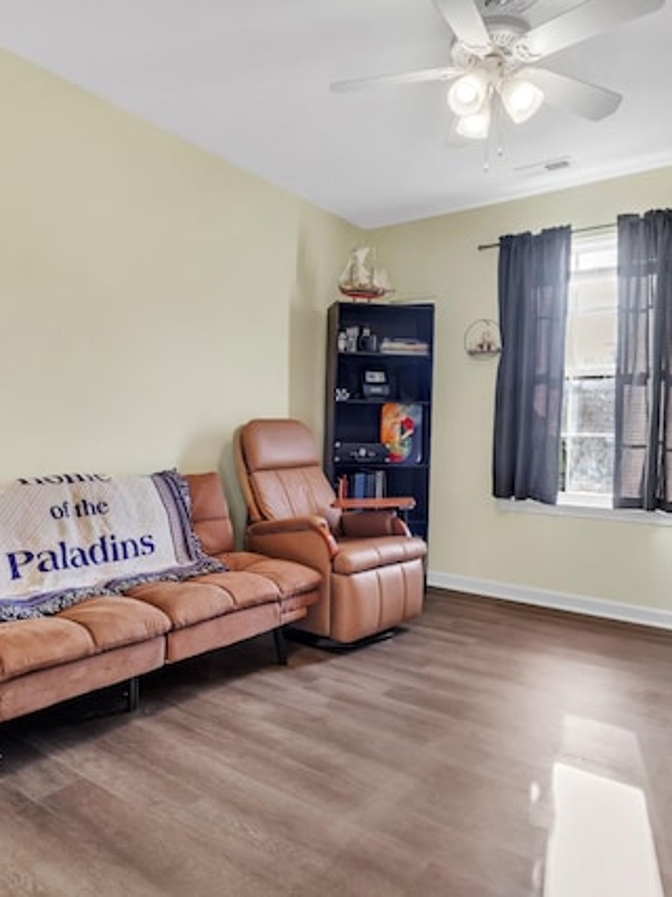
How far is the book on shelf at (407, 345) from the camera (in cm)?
428.1
